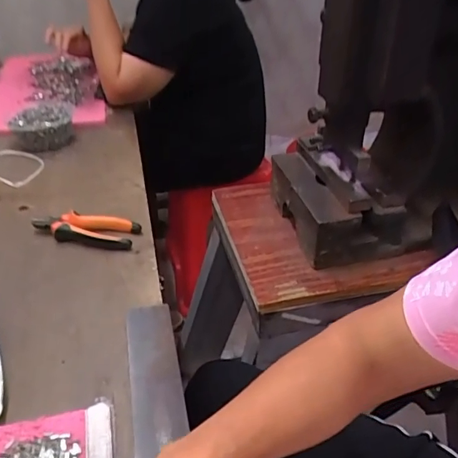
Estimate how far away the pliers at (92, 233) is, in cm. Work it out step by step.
Edge pixels: (32, 221), (141, 234)
Actual size parallel to the image plane: about 15.4 cm
Size in the image = sqrt((141 - 32)^2 + (234 - 221)^2) = 110 px
Focal length: about 460 px
Depth = focal length * actual size / size in the image = 460 * 15.4 / 110 = 64.4 cm
